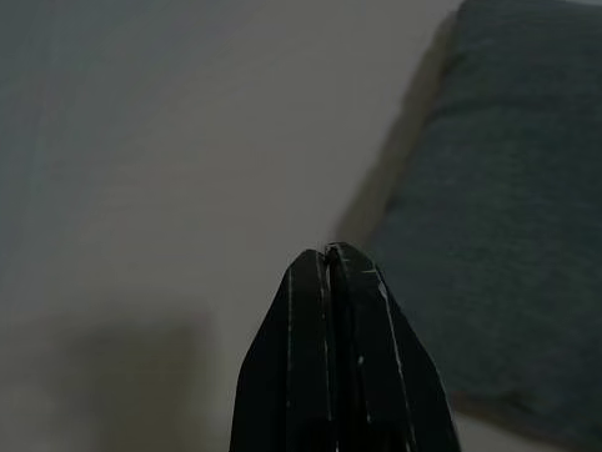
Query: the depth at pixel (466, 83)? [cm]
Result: Maybe 27 cm.
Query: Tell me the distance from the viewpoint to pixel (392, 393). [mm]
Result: 70 mm or so.
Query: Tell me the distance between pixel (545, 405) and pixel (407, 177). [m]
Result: About 0.12 m, straight-line.
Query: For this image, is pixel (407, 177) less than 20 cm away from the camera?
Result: no
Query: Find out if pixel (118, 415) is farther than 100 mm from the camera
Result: yes
